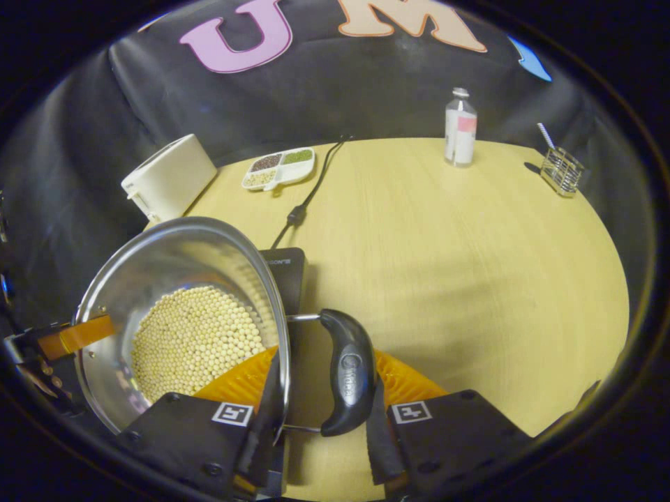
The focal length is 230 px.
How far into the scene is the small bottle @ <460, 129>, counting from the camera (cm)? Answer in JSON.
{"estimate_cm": 29.6}
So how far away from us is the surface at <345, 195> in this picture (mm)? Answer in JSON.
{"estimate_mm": 357}
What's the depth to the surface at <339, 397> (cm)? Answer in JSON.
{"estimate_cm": 8.4}
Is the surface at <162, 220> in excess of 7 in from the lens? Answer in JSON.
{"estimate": true}
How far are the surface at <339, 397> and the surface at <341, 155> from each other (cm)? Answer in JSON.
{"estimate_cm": 49.5}
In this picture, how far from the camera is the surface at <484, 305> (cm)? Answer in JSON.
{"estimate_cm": 20.3}
